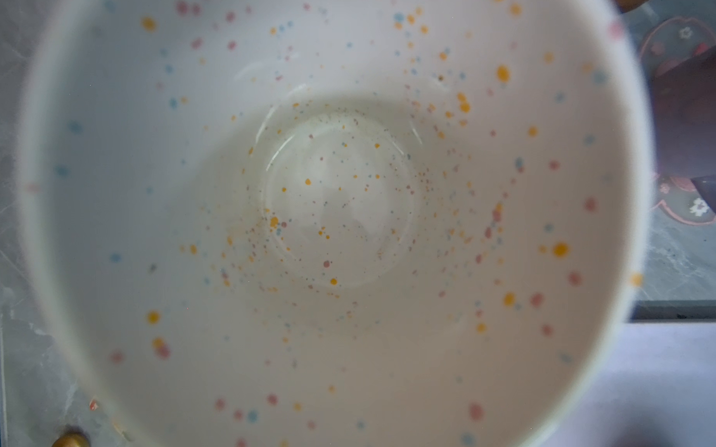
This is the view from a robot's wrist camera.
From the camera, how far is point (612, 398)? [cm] 23.1 cm, roughly.
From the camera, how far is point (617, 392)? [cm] 23.1 cm, roughly.
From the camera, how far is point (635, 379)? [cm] 23.1 cm, roughly.
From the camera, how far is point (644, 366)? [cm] 23.0 cm, roughly.
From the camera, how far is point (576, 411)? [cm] 23.1 cm, roughly.
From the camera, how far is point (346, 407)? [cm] 6.5 cm, roughly.
